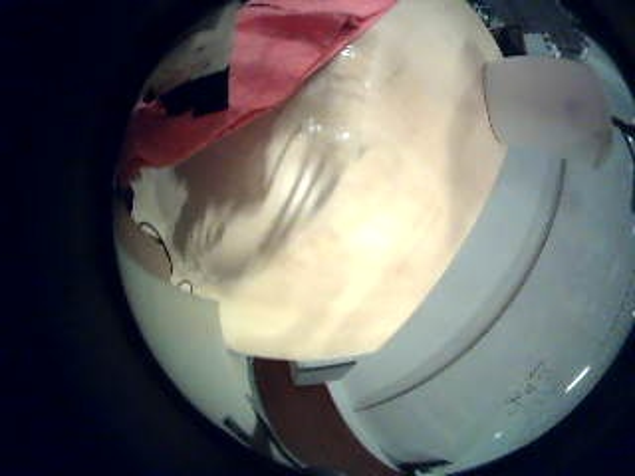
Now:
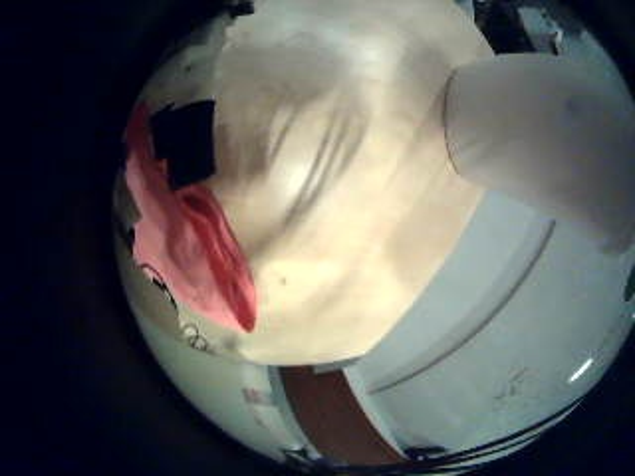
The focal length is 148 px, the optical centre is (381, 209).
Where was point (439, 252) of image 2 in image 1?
[476, 202]
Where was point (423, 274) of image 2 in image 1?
[463, 224]
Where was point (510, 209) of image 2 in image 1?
[513, 207]
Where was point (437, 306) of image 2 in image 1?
[442, 308]
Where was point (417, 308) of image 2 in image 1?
[419, 312]
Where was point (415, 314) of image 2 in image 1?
[416, 319]
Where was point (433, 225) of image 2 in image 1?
[477, 163]
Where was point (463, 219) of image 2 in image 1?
[492, 175]
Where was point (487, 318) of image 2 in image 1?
[496, 316]
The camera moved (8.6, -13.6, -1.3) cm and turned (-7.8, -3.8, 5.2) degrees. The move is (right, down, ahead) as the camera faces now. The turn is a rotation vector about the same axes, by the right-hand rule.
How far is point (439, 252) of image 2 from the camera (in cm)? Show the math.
Same point in image 1: (476, 202)
Lens distortion: too large to triangulate
Depth by eye ≈ 24.0 cm
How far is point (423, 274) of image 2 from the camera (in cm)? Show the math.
Same point in image 1: (463, 224)
Lens distortion: too large to triangulate
Depth by eye ≈ 24.7 cm
